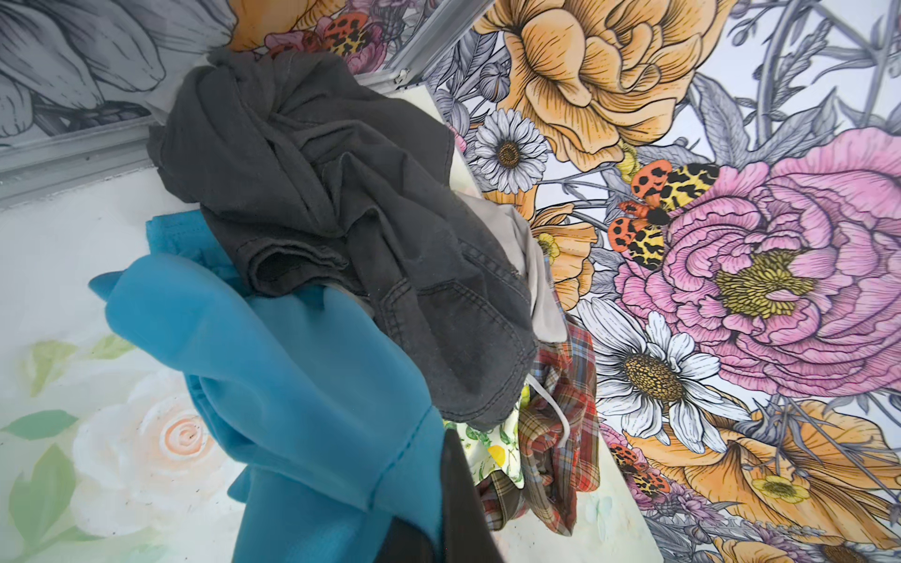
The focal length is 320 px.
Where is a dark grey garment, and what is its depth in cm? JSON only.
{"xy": [358, 167], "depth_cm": 25.5}
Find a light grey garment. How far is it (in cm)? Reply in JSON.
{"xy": [502, 219], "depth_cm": 43.1}
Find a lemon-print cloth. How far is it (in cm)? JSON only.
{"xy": [492, 448], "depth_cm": 35.5}
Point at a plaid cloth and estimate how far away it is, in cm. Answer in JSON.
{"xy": [561, 470], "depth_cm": 43.6}
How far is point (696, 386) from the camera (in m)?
0.529
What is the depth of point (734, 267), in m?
0.421
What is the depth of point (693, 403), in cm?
54.8
